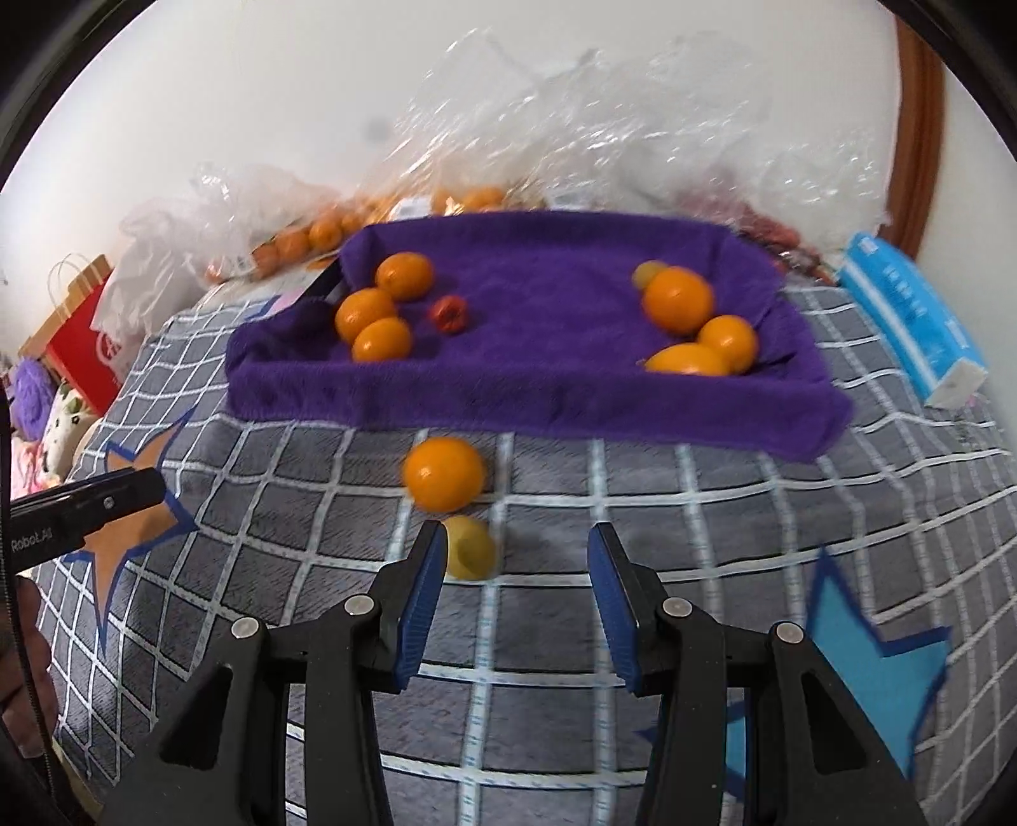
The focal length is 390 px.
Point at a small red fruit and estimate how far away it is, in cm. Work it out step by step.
Position in the image: (449, 314)
Edges: (436, 328), (464, 300)
Size in the image = √((464 - 436)² + (328 - 300)²) = 40 px
Physical size ≈ 2.4 cm
Depth = focal length × physical size / size in the image = 390 × 2.4 / 40 = 23.4 cm
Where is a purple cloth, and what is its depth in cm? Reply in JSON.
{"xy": [541, 380], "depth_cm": 16.6}
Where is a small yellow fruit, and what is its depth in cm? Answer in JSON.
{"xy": [470, 548], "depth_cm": 13.9}
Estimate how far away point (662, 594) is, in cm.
8.0
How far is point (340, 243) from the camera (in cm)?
38.7
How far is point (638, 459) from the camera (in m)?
0.17
